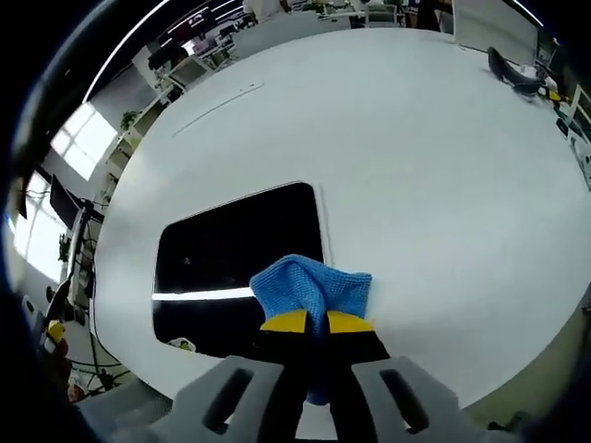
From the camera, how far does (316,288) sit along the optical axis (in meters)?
0.104

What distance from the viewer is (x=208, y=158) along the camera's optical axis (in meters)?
0.269

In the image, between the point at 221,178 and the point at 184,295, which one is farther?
the point at 221,178

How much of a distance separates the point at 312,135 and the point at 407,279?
0.186 meters

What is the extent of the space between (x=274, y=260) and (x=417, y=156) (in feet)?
0.556

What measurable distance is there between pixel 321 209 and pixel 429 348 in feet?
0.472

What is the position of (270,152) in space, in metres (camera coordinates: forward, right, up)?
(0.223, -0.044, 0.089)

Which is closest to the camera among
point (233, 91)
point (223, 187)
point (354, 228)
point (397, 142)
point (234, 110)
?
point (354, 228)

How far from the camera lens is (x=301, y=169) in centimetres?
19.5

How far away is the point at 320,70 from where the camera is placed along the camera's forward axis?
1.024ft

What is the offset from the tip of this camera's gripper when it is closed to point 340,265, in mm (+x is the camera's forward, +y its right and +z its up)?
(15, 14, 25)

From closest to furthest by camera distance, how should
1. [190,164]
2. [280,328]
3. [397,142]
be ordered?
1. [280,328]
2. [397,142]
3. [190,164]

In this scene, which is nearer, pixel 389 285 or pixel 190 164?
pixel 389 285

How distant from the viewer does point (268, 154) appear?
0.222m

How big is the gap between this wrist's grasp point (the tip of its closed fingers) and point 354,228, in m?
0.064

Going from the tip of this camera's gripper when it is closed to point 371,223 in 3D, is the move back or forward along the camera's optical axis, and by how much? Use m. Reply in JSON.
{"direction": "forward", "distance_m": 0.022}

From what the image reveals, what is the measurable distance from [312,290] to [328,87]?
1.035ft

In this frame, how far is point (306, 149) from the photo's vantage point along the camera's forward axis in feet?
0.680

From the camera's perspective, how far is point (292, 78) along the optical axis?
0.324 metres

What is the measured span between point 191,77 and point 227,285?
7.391 feet

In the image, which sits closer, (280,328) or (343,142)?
(280,328)

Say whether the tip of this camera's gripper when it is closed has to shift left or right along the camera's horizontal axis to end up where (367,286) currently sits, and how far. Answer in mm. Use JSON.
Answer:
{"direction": "right", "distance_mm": 29}

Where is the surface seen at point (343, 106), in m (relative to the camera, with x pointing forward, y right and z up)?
(0.228, 0.052, 0.163)

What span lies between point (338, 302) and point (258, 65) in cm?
73.1

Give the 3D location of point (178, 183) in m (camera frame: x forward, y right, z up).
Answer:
(0.271, -0.214, 0.071)

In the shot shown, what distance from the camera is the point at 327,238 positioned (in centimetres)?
15.4

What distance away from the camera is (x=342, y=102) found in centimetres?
23.4
